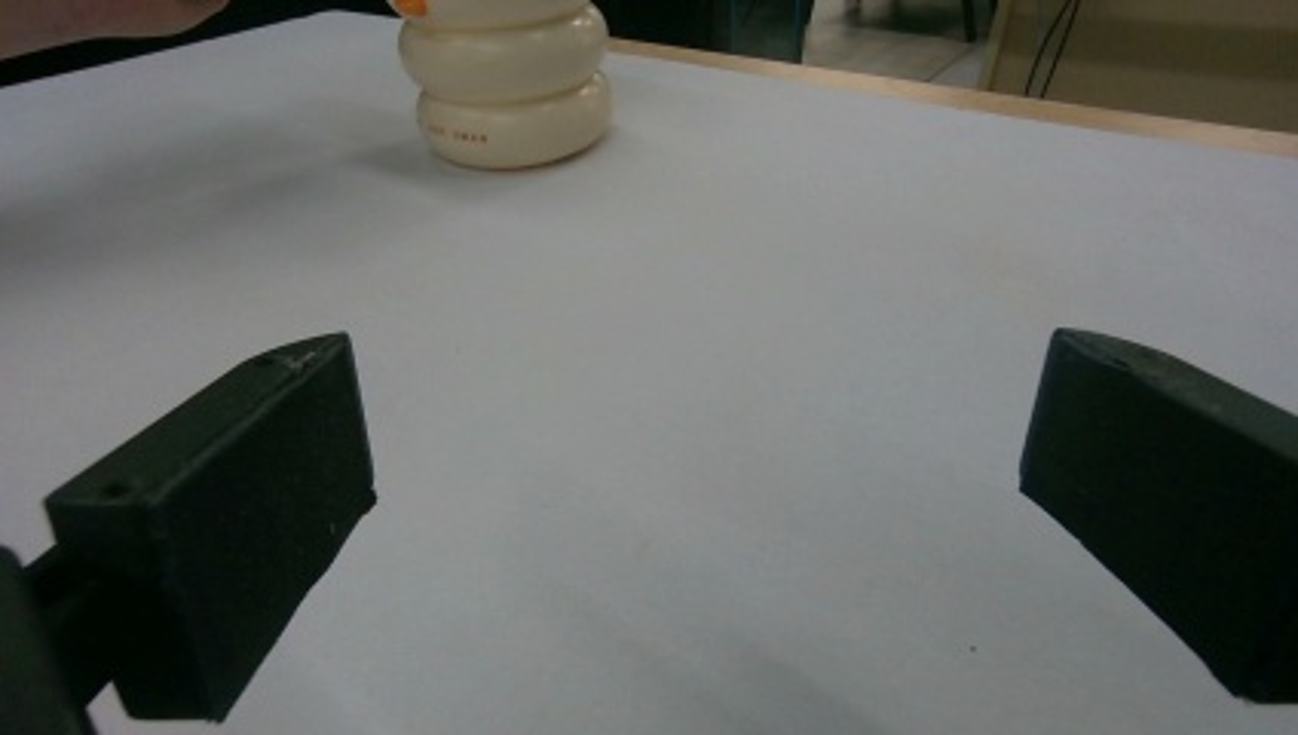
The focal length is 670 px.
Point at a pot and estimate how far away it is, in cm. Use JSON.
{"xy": [506, 78], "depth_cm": 30.1}
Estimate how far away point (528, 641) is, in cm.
14.4
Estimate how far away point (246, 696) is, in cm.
13.8
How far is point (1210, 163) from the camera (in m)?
0.300
